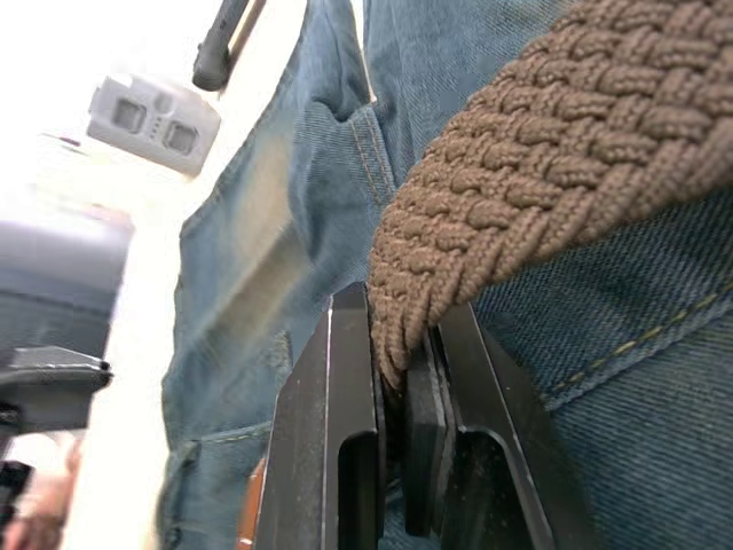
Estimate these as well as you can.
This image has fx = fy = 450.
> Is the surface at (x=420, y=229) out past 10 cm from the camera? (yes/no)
no
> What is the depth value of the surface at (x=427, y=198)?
6.8 cm
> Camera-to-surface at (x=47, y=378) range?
15.0 cm
